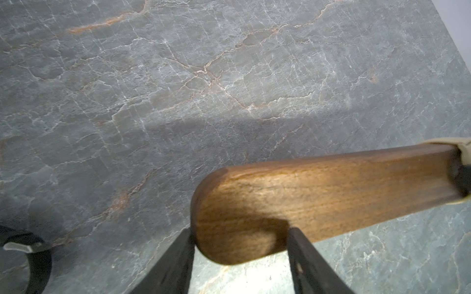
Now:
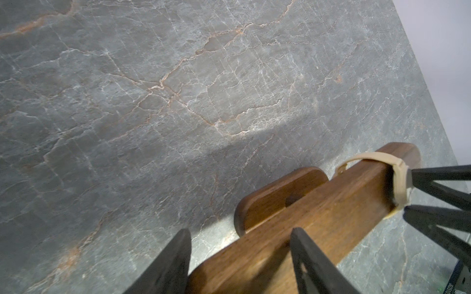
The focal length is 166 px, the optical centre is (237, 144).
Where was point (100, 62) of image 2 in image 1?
[160, 48]
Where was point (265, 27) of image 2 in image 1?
[299, 28]
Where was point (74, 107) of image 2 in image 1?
[137, 81]
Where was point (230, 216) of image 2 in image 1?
hidden
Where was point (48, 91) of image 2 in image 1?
[120, 68]
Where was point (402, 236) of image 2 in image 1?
[453, 257]
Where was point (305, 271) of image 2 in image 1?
on the gripper
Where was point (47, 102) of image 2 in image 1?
[119, 75]
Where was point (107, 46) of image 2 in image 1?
[166, 36]
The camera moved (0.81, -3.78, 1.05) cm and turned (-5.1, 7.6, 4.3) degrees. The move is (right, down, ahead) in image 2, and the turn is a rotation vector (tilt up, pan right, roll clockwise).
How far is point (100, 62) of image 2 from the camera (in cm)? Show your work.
Match in image 1: (160, 48)
Lens distortion: small, but non-square pixels can throw off triangulation
Estimated depth ≈ 15.3 cm
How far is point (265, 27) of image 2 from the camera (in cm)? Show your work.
Match in image 1: (299, 28)
Lens distortion: small, but non-square pixels can throw off triangulation
Estimated depth ≈ 23.4 cm
